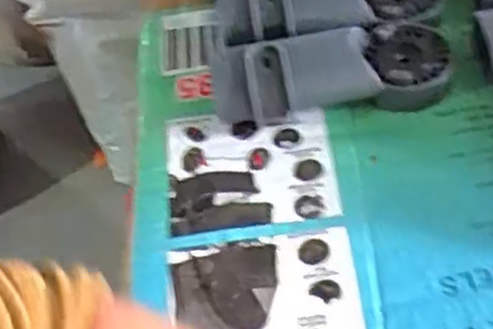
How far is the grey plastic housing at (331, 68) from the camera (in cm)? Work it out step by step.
Opposite edges: (212, 87), (452, 62)
Physical size: about 16.3 cm
Size in pixels = sqrt((452 - 212)^2 + (87 - 62)^2) = 241 px
Focal length: about 770 px
Distance from the camera = focal length * physical size / size in pixels = 770 * 16.3 / 241 = 52.1 cm
